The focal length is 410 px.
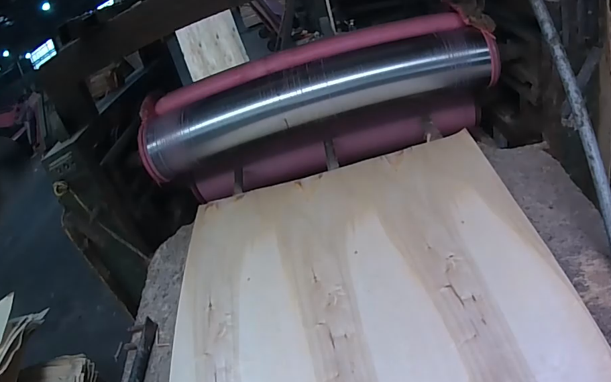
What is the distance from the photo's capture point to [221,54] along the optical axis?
477.0 cm

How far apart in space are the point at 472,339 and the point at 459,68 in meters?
0.841

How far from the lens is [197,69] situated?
4.610 m

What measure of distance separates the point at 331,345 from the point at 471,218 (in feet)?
1.458

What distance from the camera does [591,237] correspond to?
77.1 cm

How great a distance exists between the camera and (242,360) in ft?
2.655

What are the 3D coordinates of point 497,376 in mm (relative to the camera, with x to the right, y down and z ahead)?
(311, 310, 583)

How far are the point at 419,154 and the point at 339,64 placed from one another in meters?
0.366

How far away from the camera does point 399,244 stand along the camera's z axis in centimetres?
92.8

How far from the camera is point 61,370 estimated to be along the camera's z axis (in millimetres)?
1223

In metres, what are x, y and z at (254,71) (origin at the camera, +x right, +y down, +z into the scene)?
(-0.177, -0.381, 1.290)

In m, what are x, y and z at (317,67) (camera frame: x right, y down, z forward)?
(0.022, -0.366, 1.199)

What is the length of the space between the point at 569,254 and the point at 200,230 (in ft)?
3.293

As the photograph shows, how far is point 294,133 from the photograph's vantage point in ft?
4.304

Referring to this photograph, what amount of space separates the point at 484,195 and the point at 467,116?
0.575m

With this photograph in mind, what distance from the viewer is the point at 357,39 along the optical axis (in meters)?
1.246

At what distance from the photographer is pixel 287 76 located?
121.7 cm
